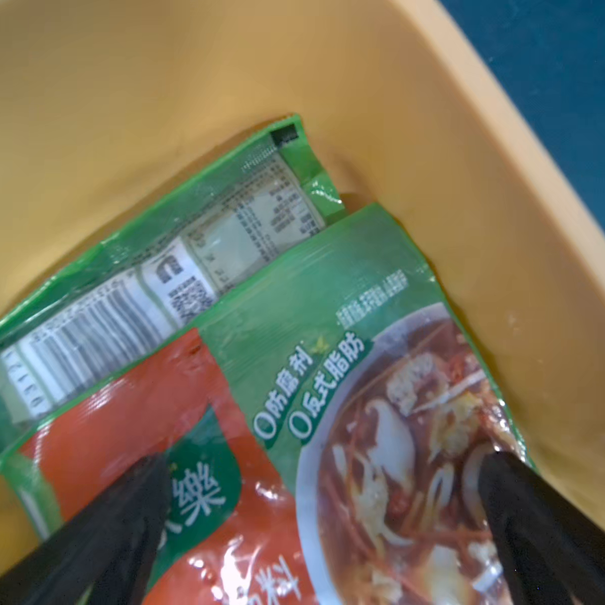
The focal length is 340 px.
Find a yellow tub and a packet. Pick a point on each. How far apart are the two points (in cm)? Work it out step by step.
Yellow tub: pixel (21, 116), depth ≈ 7.2 cm
Packet: pixel (102, 313), depth ≈ 9.2 cm
Gap across the image ≈ 4.1 cm
Depth gap = 9.2 - 7.2 = 2.0 cm
Straight-line distance = √(gap across the image² + depth gap²) = √(4.1² + 2.0²) = 4.6 cm
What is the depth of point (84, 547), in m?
0.065
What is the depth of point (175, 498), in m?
0.085
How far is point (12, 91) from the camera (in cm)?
6.7
